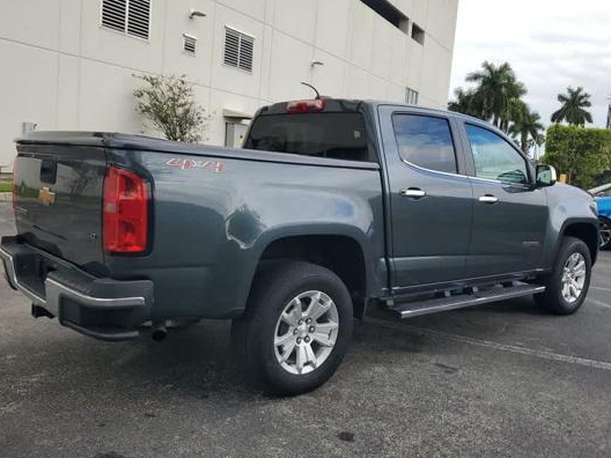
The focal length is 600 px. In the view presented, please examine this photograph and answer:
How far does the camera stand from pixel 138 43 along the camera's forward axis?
1754 cm

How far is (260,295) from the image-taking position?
11.5ft

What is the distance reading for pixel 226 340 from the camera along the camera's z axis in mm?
4776

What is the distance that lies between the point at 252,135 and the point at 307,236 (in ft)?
5.35

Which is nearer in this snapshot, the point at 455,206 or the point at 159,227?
the point at 159,227

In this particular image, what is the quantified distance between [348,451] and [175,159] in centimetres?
173

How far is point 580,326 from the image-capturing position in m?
5.77

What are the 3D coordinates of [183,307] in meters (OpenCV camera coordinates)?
(-0.65, 0.42, 3.20)

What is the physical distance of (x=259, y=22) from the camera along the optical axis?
72.7ft

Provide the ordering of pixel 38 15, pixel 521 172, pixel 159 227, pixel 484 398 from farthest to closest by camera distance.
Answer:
pixel 38 15 → pixel 521 172 → pixel 484 398 → pixel 159 227

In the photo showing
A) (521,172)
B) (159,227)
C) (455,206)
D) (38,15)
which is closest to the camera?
(159,227)

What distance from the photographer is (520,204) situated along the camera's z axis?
5.27 meters

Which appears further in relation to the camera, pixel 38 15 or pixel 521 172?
pixel 38 15

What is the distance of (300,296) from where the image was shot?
11.9 ft

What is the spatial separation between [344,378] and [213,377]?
2.88ft

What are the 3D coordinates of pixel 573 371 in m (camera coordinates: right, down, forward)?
(2.00, 1.07, 4.43)

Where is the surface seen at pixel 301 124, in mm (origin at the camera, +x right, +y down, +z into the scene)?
(-32, -839, 4752)

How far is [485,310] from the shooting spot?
6350 millimetres

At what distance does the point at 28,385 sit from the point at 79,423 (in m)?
0.66

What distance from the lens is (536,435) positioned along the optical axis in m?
3.34

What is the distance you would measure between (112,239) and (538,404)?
2.78 metres

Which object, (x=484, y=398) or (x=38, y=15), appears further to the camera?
(x=38, y=15)

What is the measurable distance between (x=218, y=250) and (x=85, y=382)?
1363 millimetres
